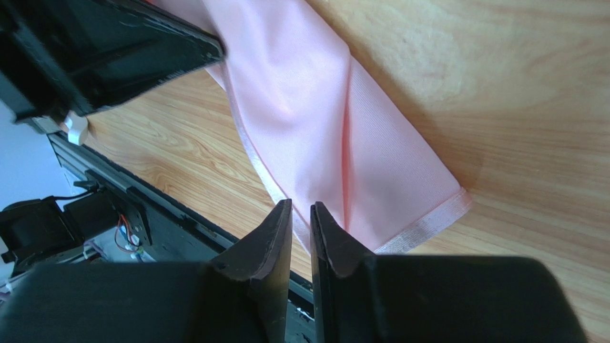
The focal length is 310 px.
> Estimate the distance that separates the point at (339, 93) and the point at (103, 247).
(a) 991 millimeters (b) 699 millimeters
b
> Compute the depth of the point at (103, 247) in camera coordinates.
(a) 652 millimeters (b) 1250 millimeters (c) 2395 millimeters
a
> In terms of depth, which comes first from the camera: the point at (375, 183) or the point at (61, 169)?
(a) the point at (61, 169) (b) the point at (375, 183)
b
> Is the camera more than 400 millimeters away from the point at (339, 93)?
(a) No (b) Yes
a
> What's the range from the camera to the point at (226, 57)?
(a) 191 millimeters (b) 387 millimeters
a
